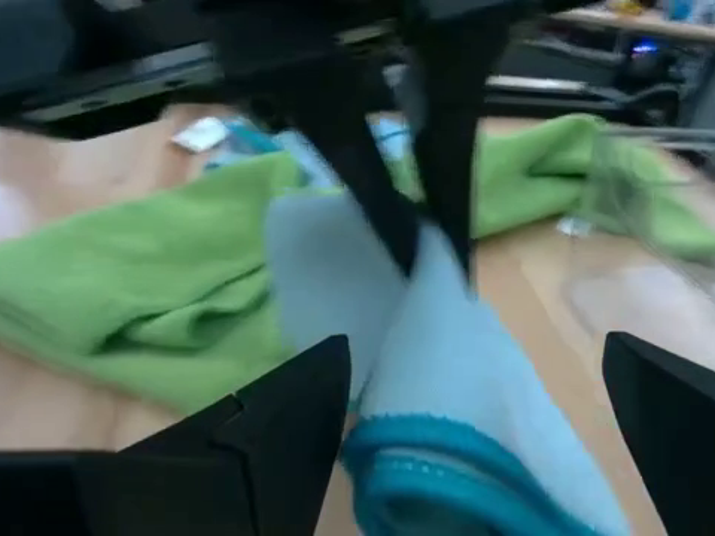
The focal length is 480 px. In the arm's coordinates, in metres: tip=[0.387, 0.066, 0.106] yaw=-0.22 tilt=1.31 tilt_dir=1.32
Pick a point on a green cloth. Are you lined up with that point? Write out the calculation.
Green cloth: pixel (124, 295)
Where the gripper would land, going straight down: (474, 361)
Gap right in the picture: about -0.159 m
Gap up in the picture: about 0.114 m
Picture right, in the arm's axes = (cos(yaw), sin(yaw)) = (cos(-0.22), sin(-0.22)) = (0.976, -0.218)
Picture up, in the arm's axes = (-sin(yaw), cos(yaw)) = (0.218, 0.976)
Move = gap right * picture right + gap up * picture up = -0.159 * (0.976, -0.218) + 0.114 * (0.218, 0.976) = (-0.130, 0.146) m
New position = tip + move = (0.387, 0.066) + (-0.130, 0.146) = (0.257, 0.212) m
Length of the move = sqrt((-0.130)^2 + 0.146^2) = 0.195 m
Lined up (within 0.02 m)? 0.195 >= 0.02, so no
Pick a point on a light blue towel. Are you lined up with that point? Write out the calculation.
Light blue towel: pixel (465, 456)
Where the gripper would land, going straight down: (474, 361)
Gap right in the picture: about -0.004 m
Gap up in the picture: about -0.024 m
Picture right, in the arm's axes = (cos(yaw), sin(yaw)) = (cos(-0.22), sin(-0.22)) = (0.976, -0.218)
Picture up, in the arm's axes = (-sin(yaw), cos(yaw)) = (0.218, 0.976)
Move = gap right * picture right + gap up * picture up = -0.004 * (0.976, -0.218) + (-0.024) * (0.218, 0.976) = (-0.009, -0.023) m
New position = tip + move = (0.387, 0.066) + (-0.009, -0.023) = (0.378, 0.043) m
Length of the move = sqrt((-0.009)^2 + (-0.023)^2) = 0.025 m
Lined up (within 0.02 m)? 0.025 >= 0.02, so no
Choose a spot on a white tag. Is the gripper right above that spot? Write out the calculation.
White tag: pixel (207, 131)
Where the gripper would land, going straight down: (474, 361)
Gap right in the picture: about -0.205 m
Gap up in the picture: about 0.352 m
Picture right, in the arm's axes = (cos(yaw), sin(yaw)) = (cos(-0.22), sin(-0.22)) = (0.976, -0.218)
Picture up, in the arm's axes = (-sin(yaw), cos(yaw)) = (0.218, 0.976)
Move = gap right * picture right + gap up * picture up = -0.205 * (0.976, -0.218) + 0.352 * (0.218, 0.976) = (-0.123, 0.388) m
New position = tip + move = (0.387, 0.066) + (-0.123, 0.388) = (0.264, 0.454) m
Length of the move = sqrt((-0.123)^2 + 0.388^2) = 0.407 m
Lined up (within 0.02 m)? 0.407 >= 0.02, so no
